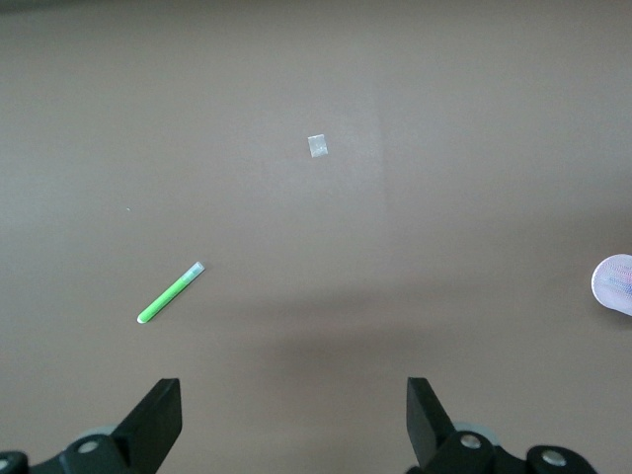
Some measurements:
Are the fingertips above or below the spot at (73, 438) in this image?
above
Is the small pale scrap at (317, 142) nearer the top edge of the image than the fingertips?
yes
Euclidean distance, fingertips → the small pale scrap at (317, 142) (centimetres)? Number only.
44.7
